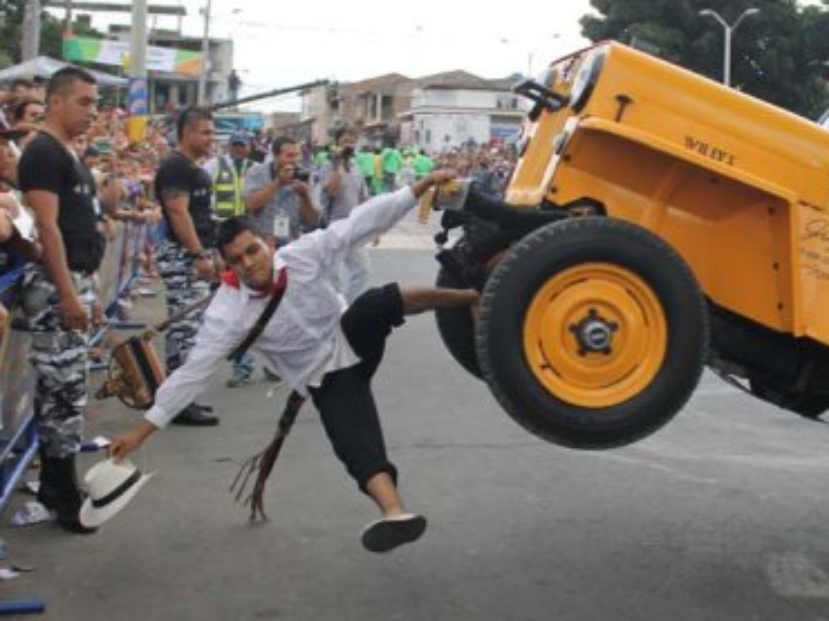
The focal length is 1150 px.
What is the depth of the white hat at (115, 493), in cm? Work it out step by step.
Edge pixels: (132, 461), (80, 523)
Real span ≈ 31.2 cm
Span in pixels = √((132 − 80)² + (523 − 461)²) = 81 px
Distance = focal length × real span / span in pixels = 1150 × 31.2 / 81 = 443.0 cm
